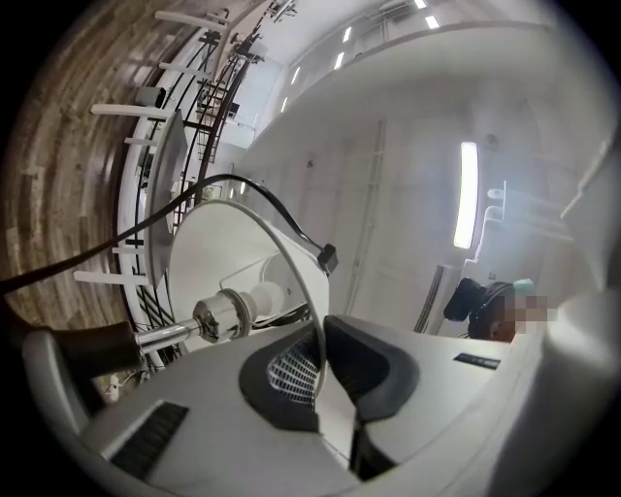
The surface at column 298, row 207 has a depth from the camera of 381 centimetres.
The picture puts the surface at column 327, row 124 at a depth of 302 centimetres.
The direct distance between the surface at column 327, row 124 and the surface at column 298, row 207 works out to 225 centimetres.
The actual distance between the surface at column 339, row 332 and the surface at column 333, row 229 is close to 314 centimetres.
Judging by eye, the surface at column 339, row 332 is 8 centimetres from the camera.
Between the surface at column 333, row 229 and the surface at column 371, row 263, the lens is nearest to the surface at column 371, row 263.
In this image, the depth of the surface at column 316, row 236 is roughly 346 centimetres.
A straight line from the surface at column 347, row 359 to the surface at column 316, row 236 would be 340 centimetres long.
